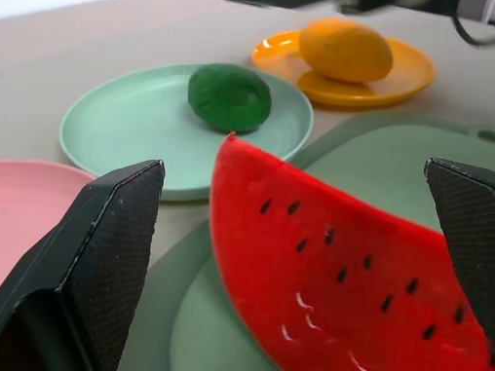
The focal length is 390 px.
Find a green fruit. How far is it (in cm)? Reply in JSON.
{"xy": [229, 97], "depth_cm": 30.1}
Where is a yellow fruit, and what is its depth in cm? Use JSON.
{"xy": [346, 52], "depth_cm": 35.7}
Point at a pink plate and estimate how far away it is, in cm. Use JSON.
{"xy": [4, 203], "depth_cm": 23.6}
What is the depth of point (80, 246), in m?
0.062
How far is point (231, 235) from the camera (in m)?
0.161
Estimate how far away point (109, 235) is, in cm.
6.9
